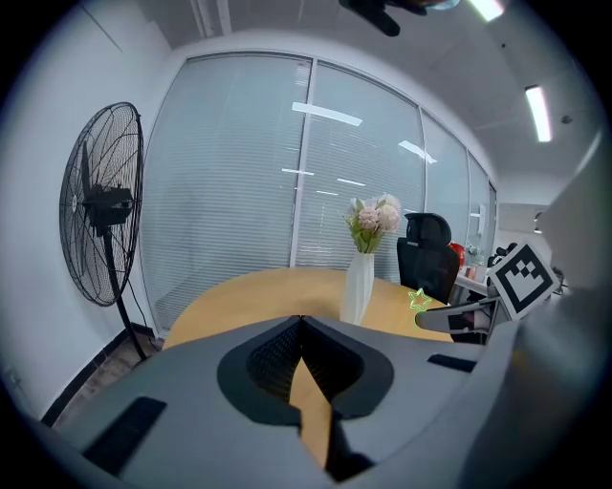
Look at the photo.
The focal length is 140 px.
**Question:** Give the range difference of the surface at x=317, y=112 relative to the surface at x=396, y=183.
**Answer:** -19.7 centimetres.

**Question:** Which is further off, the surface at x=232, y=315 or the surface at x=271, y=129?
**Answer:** The surface at x=271, y=129.

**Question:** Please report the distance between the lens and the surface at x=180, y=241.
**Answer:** 74.4 centimetres.

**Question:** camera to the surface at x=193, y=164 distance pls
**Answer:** 69.3 centimetres.

